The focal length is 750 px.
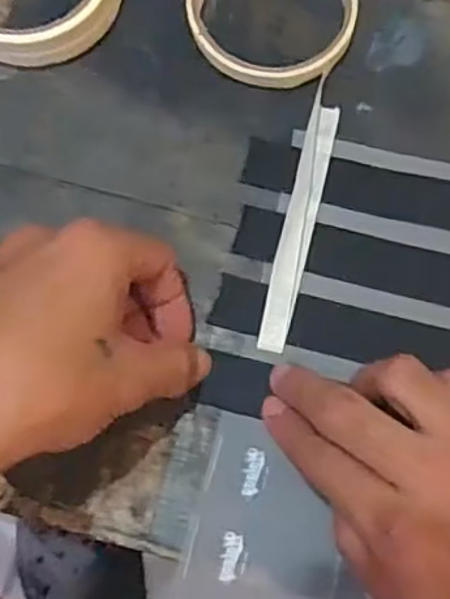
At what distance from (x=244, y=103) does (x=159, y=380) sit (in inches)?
6.17

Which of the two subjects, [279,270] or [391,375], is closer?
[391,375]

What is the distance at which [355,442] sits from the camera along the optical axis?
28.4 centimetres

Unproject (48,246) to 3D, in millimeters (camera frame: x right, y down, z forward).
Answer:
(-63, -20, 279)

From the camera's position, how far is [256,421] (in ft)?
1.131

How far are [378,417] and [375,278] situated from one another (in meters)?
0.108

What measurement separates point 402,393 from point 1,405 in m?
0.145

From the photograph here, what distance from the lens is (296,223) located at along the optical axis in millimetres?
359

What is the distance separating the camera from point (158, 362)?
295 millimetres

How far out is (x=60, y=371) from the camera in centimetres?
25.6

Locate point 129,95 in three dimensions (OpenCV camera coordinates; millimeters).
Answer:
(-48, -103, 381)

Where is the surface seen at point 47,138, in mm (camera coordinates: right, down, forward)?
(-87, -80, 378)

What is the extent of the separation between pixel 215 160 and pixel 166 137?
0.027 meters

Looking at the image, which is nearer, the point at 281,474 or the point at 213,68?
the point at 281,474

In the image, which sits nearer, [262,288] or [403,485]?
[403,485]

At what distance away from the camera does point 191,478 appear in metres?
0.338

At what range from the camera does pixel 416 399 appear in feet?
0.952

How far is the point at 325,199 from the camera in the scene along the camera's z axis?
0.370m

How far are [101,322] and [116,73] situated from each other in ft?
0.542

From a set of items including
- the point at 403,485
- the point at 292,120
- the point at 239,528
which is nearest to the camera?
the point at 403,485

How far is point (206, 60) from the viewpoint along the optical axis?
0.381 m

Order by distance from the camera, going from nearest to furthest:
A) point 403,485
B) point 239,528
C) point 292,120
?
point 403,485 → point 239,528 → point 292,120

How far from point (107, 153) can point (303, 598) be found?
224 millimetres
